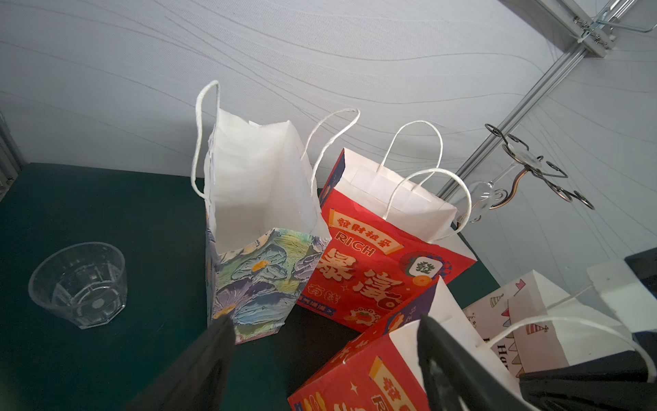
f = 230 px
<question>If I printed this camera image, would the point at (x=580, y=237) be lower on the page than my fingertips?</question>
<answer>No.</answer>
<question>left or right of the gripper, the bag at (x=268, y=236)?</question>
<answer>I'd say left.</answer>
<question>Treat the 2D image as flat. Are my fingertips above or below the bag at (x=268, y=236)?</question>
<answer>The fingertips appear below the bag at (x=268, y=236) in the 2D image.</answer>
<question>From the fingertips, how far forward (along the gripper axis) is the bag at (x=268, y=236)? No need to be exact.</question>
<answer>11 centimeters more.</answer>
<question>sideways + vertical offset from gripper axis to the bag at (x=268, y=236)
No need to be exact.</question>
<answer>The gripper should go 5 centimeters left and 4 centimeters down.</answer>
